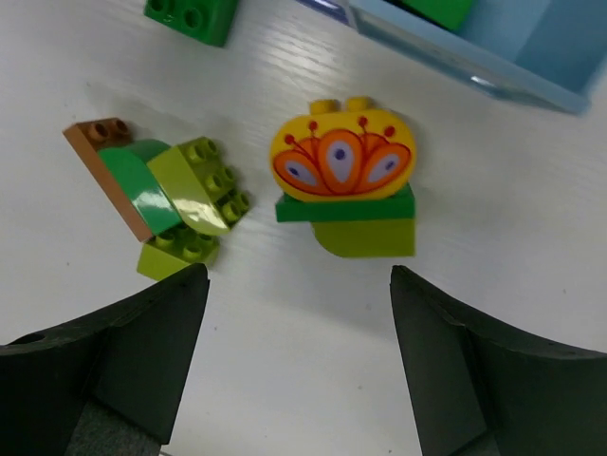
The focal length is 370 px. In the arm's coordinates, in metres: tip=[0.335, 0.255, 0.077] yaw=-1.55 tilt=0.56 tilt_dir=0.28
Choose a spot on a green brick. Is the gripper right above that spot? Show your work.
Green brick: at (180, 247)
Spot straight below the gripper: (309, 245)
Error right in the picture ≈ -0.070 m
Error up in the picture ≈ -0.009 m
Picture right, in the arm's axes = (cos(yaw), sin(yaw)) = (cos(-1.55), sin(-1.55)) = (0.021, -1.000)
Picture up, in the arm's axes = (-sin(yaw), cos(yaw)) = (1.000, 0.021)
Move = error right · picture right + error up · picture up = -0.070 · (0.021, -1.000) + (-0.009) · (1.000, 0.021) = (-0.010, 0.070) m
Goal = tip + move = (0.335, 0.255) + (-0.010, 0.070) = (0.325, 0.325) m
Length of the move = √((-0.010)² + 0.070²) = 0.071 m
Lined up (within 0.02 m)? 0.071 ≥ 0.02, so no
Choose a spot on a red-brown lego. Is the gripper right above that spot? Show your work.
Red-brown lego: at (91, 137)
Spot straight below the gripper: (309, 245)
Error right in the picture ≈ -0.105 m
Error up in the picture ≈ 0.049 m
Picture right, in the arm's axes = (cos(yaw), sin(yaw)) = (cos(-1.55), sin(-1.55)) = (0.021, -1.000)
Picture up, in the arm's axes = (-sin(yaw), cos(yaw)) = (1.000, 0.021)
Move = error right · picture right + error up · picture up = -0.105 · (0.021, -1.000) + 0.049 · (1.000, 0.021) = (0.047, 0.106) m
Goal = tip + move = (0.335, 0.255) + (0.047, 0.106) = (0.382, 0.361) m
Length of the move = √(0.047² + 0.106²) = 0.116 m
Lined up (within 0.02 m)? 0.116 ≥ 0.02, so no
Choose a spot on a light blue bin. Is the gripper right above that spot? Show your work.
Light blue bin: at (536, 52)
Spot straight below the gripper: (309, 245)
Error right in the picture ≈ 0.089 m
Error up in the picture ≈ 0.084 m
Picture right, in the arm's axes = (cos(yaw), sin(yaw)) = (cos(-1.55), sin(-1.55)) = (0.021, -1.000)
Picture up, in the arm's axes = (-sin(yaw), cos(yaw)) = (1.000, 0.021)
Move = error right · picture right + error up · picture up = 0.089 · (0.021, -1.000) + 0.084 · (1.000, 0.021) = (0.086, -0.087) m
Goal = tip + move = (0.335, 0.255) + (0.086, -0.087) = (0.421, 0.168) m
Length of the move = √(0.086² + (-0.087)²) = 0.122 m
Lined up (within 0.02 m)? 0.122 ≥ 0.02, so no
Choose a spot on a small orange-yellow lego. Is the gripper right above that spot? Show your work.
Small orange-yellow lego: at (332, 154)
Spot straight below the gripper: (309, 245)
Error right in the picture ≈ 0.010 m
Error up in the picture ≈ 0.044 m
Picture right, in the arm's axes = (cos(yaw), sin(yaw)) = (cos(-1.55), sin(-1.55)) = (0.021, -1.000)
Picture up, in the arm's axes = (-sin(yaw), cos(yaw)) = (1.000, 0.021)
Move = error right · picture right + error up · picture up = 0.010 · (0.021, -1.000) + 0.044 · (1.000, 0.021) = (0.044, -0.009) m
Goal = tip + move = (0.335, 0.255) + (0.044, -0.009) = (0.379, 0.246) m
Length of the move = √(0.044² + (-0.009)²) = 0.045 m
Lined up (within 0.02 m)? 0.045 ≥ 0.02, so no
